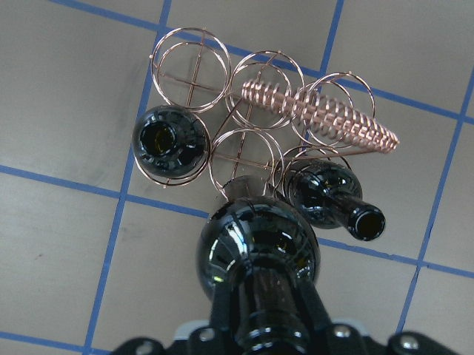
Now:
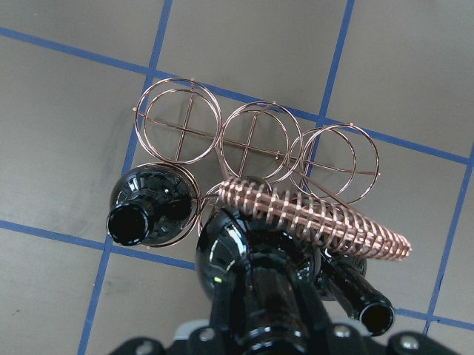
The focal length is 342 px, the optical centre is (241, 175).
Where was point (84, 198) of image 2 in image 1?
[100, 150]
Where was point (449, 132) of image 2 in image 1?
[442, 89]
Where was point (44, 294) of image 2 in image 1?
[65, 239]
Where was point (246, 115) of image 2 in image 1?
[252, 69]
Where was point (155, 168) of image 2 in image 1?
[172, 107]
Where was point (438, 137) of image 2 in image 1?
[431, 94]
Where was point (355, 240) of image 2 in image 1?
[350, 130]
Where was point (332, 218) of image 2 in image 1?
[334, 113]
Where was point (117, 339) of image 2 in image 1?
[132, 281]
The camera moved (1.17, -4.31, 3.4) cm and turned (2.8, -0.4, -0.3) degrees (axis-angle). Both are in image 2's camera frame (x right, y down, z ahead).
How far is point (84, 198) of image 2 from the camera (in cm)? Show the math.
Match in image 1: (100, 150)
Lens distortion: small
Without the rotation = (100, 150) rotated by (-2.8, 0.4, 0.3) degrees = (103, 166)
Parallax in y = 166 - 198 = -32 px
Pixels from centre = 166 - 175 = -9 px
Depth = (focal length * move down - pixels from centre * move ahead) / parallax = (342 * (-4.31) - (-9) * 3.4) / (-32) = (-1474.02 - (-30.6)) / (-32) = -1443.42 / (-32) = 45.1 cm
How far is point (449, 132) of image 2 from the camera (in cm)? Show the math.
Match in image 1: (442, 89)
Lens distortion: small
Without the rotation = (442, 89) rotated by (-2.8, 0.4, 0.3) degrees = (443, 107)
Parallax in y = 107 - 132 = -25 px
Pixels from centre = 107 - 175 = -68 px
Depth = (focal length * move down - pixels from centre * move ahead) / parallax = (342 * (-4.31) - (-68) * 3.4) / (-25) = (-1474.02 - (-231.2)) / (-25) = -1242.82 / (-25) = 49.7 cm
